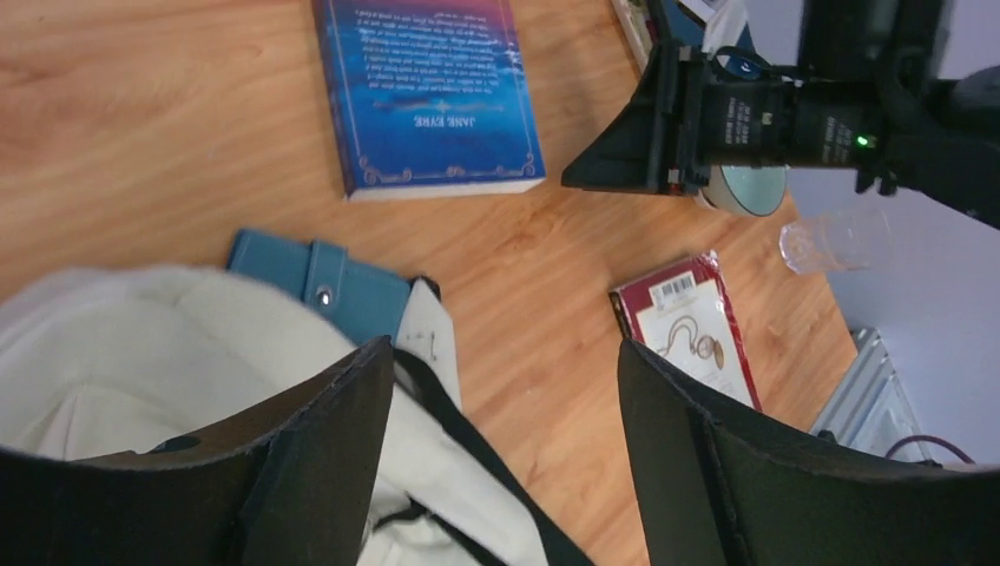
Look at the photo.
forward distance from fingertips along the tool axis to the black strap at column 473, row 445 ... 0.055m.
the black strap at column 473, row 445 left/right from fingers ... 0.023m to the left.
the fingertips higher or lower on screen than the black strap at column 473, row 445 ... Higher.
